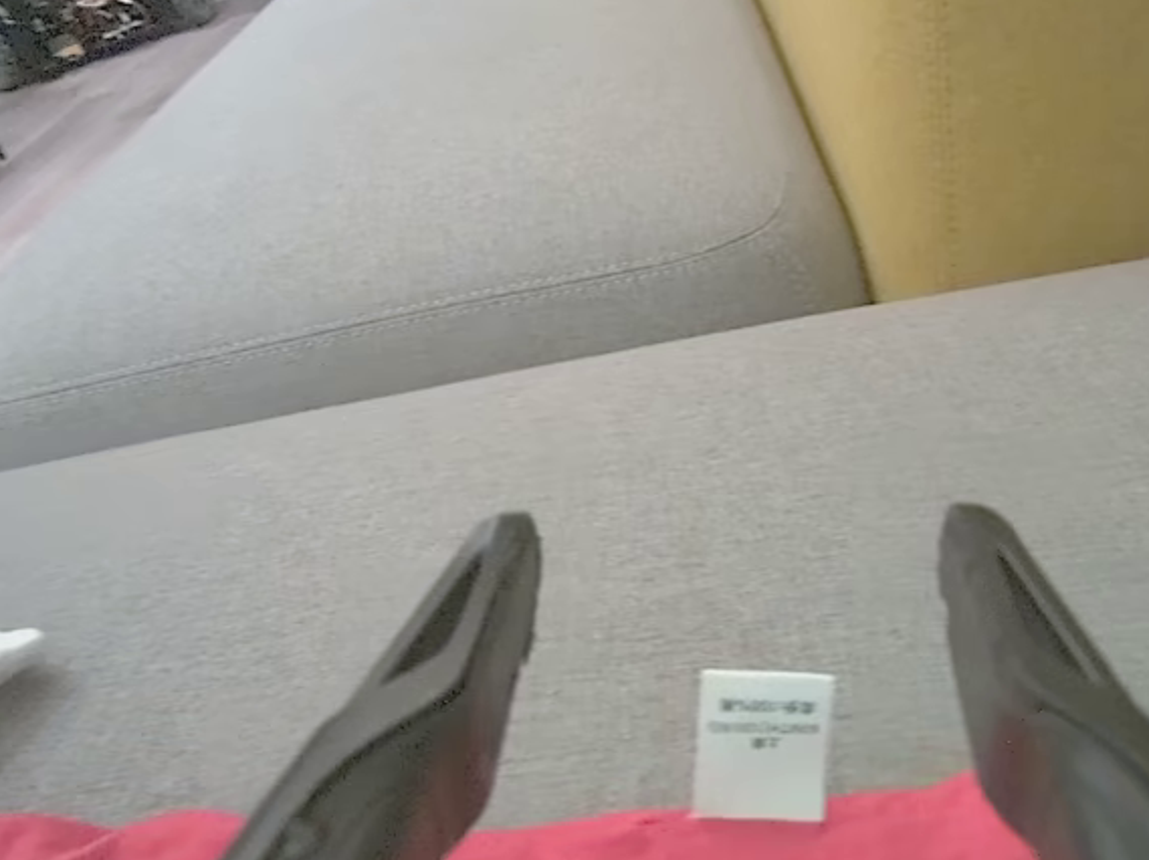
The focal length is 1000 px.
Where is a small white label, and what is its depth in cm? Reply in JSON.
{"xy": [762, 745], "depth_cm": 20.5}
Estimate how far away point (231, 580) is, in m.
0.300
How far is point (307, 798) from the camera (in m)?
0.072
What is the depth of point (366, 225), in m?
0.564
